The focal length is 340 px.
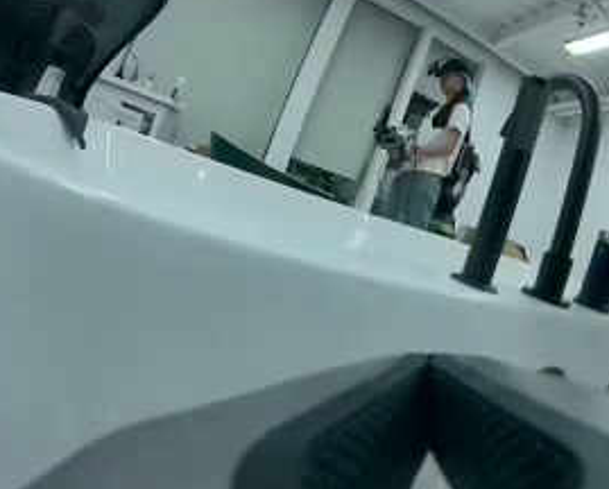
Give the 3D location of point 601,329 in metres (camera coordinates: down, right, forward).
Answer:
(0.105, 0.297, 0.268)

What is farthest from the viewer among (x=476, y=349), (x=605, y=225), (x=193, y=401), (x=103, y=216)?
(x=605, y=225)

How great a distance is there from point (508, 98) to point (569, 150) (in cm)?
104.5

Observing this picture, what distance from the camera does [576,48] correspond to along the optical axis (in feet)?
6.638

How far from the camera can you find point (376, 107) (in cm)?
319.6

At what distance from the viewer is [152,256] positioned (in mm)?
177

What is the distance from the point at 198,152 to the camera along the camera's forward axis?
3109 millimetres

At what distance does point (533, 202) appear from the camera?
11.276 feet

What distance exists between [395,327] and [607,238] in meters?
3.754

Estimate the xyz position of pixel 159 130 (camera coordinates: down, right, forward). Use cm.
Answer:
(-81.2, -111.9, 253.0)

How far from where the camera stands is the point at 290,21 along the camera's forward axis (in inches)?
113.54

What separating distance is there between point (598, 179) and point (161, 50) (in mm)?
4652

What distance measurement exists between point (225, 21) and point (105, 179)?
3.351 meters

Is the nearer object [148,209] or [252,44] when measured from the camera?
[148,209]

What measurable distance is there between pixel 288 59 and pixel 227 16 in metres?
0.700

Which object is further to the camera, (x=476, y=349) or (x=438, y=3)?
(x=438, y=3)

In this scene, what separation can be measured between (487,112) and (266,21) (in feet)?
8.447

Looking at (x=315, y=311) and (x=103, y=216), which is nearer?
(x=103, y=216)

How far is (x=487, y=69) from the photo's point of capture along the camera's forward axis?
123.37 inches

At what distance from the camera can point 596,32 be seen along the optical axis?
1758 millimetres

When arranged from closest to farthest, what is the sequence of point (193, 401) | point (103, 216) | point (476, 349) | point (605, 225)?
point (103, 216) → point (193, 401) → point (476, 349) → point (605, 225)

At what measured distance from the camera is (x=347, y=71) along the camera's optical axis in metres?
3.071

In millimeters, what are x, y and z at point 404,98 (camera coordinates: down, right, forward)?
(-1470, 949, 3115)
